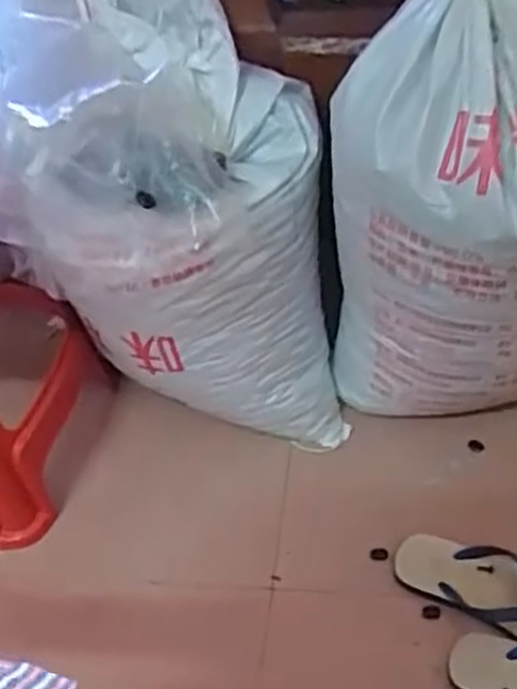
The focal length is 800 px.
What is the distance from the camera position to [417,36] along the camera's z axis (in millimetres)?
847

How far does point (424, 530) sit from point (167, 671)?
36.1 cm

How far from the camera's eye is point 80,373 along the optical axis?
123.6 cm

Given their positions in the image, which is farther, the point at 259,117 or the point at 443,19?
the point at 259,117

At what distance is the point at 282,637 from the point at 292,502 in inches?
7.31

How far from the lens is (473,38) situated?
819 mm

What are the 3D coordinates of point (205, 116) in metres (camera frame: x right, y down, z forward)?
(-0.056, -0.244, 0.974)

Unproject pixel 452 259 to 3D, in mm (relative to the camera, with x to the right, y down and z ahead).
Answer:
(203, -83, 856)

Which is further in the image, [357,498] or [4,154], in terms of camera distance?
[357,498]

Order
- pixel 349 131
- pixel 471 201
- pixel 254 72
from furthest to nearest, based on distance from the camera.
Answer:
pixel 254 72, pixel 349 131, pixel 471 201

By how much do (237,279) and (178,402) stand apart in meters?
0.233

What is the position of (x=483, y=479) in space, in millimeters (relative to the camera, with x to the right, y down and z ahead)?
(293, 176, 1013)

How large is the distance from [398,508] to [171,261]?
41.0 centimetres

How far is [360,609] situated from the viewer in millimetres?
905

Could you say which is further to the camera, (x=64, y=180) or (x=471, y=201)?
(x=64, y=180)

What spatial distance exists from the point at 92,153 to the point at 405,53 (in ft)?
1.104

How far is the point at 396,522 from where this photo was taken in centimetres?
98.6

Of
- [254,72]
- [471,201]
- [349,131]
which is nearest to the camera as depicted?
[471,201]

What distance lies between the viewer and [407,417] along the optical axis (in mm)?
1097

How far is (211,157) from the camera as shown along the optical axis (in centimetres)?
92.5

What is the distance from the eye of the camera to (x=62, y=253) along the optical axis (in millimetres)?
951

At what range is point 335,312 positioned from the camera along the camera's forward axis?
3.435ft

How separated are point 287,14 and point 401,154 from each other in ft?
1.103
